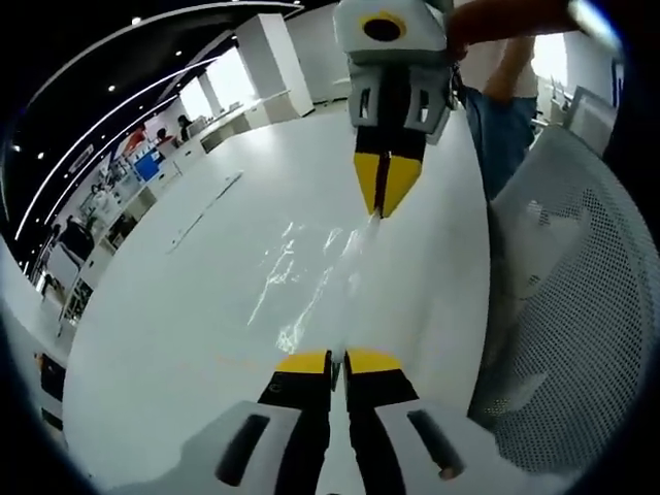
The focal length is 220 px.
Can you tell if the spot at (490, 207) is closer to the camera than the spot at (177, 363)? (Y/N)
N

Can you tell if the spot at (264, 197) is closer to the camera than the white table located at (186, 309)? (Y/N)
N

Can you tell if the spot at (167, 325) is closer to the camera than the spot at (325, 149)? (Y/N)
Y

